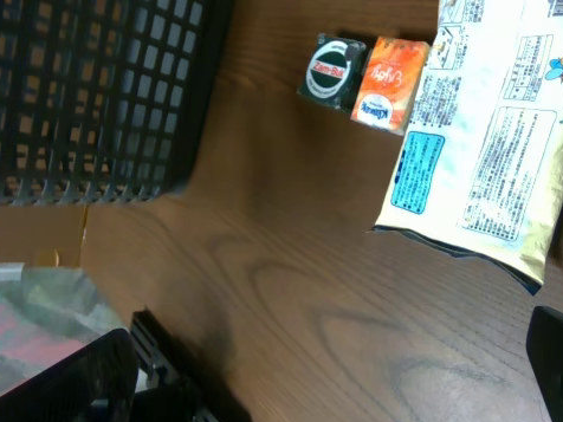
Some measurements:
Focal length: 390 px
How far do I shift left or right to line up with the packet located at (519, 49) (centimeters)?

Right by 12.6 cm.

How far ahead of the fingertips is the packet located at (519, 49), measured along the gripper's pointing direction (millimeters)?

193 mm.

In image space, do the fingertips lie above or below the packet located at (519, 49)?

Below.

